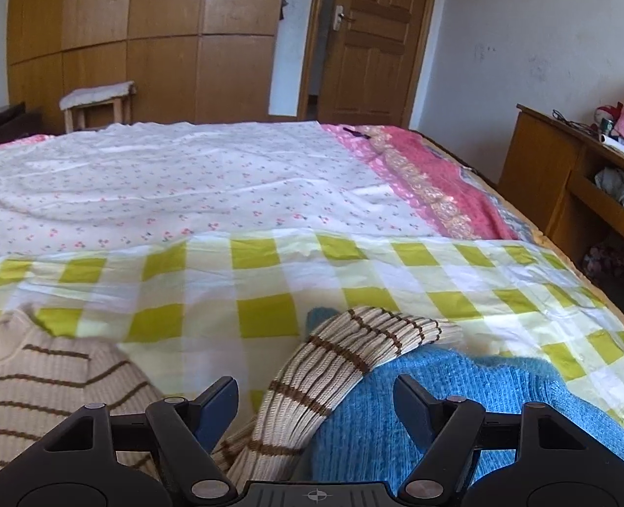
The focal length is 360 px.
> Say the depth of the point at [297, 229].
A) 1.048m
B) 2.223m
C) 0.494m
C
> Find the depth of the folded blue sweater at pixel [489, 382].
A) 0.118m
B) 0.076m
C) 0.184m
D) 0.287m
C
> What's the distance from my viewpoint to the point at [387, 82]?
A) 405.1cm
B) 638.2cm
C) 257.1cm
C
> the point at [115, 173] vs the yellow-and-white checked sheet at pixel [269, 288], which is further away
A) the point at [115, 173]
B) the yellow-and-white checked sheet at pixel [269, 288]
A
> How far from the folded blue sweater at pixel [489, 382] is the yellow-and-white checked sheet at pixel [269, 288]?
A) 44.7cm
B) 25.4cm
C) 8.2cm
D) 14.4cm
B
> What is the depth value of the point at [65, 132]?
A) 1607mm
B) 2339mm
A
